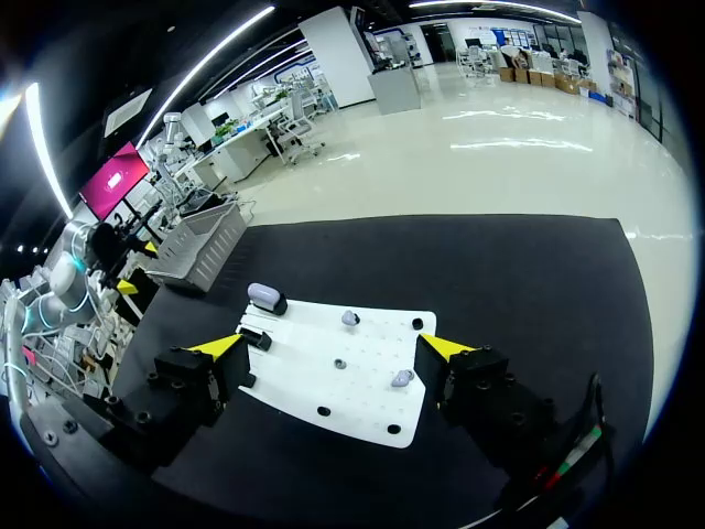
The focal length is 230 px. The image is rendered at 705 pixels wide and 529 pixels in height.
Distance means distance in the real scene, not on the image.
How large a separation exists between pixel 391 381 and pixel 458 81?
6137 millimetres

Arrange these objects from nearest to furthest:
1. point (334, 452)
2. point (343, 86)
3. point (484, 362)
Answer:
point (484, 362) < point (334, 452) < point (343, 86)

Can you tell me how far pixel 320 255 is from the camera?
404 millimetres

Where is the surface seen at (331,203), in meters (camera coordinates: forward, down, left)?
(2.030, -0.480, 0.073)

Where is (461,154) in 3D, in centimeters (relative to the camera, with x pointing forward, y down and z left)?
(181.1, -95.8, -113.5)

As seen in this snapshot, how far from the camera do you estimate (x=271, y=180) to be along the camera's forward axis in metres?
3.040

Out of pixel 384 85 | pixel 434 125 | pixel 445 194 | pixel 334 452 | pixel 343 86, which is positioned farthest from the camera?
pixel 343 86

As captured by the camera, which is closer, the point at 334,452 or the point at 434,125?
the point at 334,452

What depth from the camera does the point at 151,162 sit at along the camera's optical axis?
2.158 metres

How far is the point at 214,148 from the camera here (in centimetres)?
344.3

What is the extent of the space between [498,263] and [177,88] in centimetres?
550.1

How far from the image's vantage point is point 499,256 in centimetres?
26.7

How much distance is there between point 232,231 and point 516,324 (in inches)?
23.45

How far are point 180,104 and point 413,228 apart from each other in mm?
7358

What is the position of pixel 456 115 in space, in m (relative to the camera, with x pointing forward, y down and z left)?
(2.477, -1.965, -1.617)

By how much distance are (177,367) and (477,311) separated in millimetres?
283

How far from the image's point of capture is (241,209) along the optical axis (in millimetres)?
2750

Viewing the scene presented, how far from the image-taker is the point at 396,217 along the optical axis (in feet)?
1.295

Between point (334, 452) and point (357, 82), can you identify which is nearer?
point (334, 452)

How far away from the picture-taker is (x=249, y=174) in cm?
378.5

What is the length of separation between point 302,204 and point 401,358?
2.124 m

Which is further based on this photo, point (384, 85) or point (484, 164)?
point (384, 85)

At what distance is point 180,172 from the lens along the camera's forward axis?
3.643 metres
